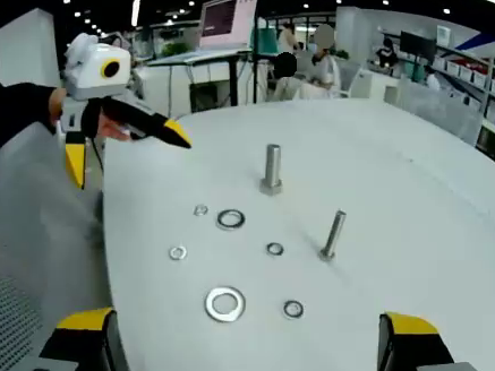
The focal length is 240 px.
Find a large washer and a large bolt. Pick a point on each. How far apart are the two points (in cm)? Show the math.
Large washer: at (230, 217), depth ≈ 29.2 cm
Large bolt: at (270, 170), depth ≈ 31.1 cm
Gap in the image plane ≈ 8.0 cm
Depth gap = 31.1 - 29.2 = 1.9 cm
Distance = √(gap in the image plane² + depth gap²) = √(8.0² + 1.9²) = 8.2 cm
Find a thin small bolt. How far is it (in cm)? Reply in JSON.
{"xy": [334, 234], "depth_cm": 21.4}
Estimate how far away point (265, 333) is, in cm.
18.3
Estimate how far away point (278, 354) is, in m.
0.168
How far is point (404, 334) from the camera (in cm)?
7.0
